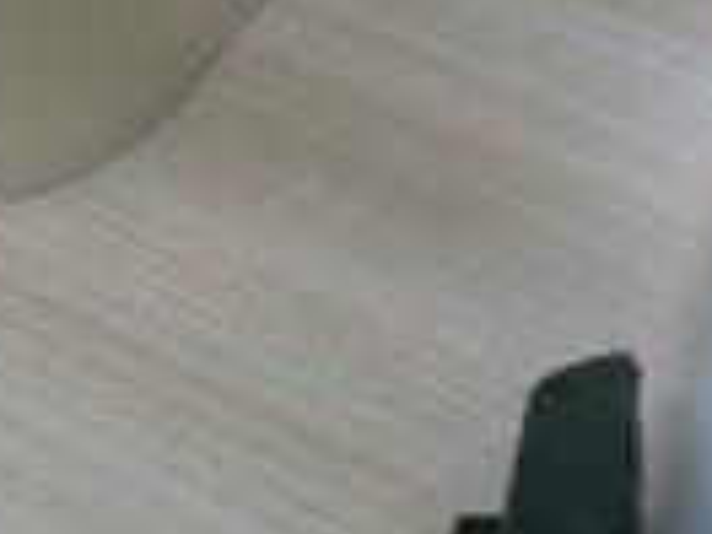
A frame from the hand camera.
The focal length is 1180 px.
lens-to-surface at (434,196) distance	5.2 inches
estimated depth of the surface at (320,186)	5.3 inches
camera range to the surface at (51,67)	5.0 inches
Euclidean the surface at (676,461)–the surface at (320,186)	2.3 inches
the surface at (676,461) distance from lens	3.6 inches
the surface at (649,186) depth estimate	5.0 inches
the surface at (676,256) range from camera	4.8 inches
the surface at (596,267) observed depth	4.9 inches
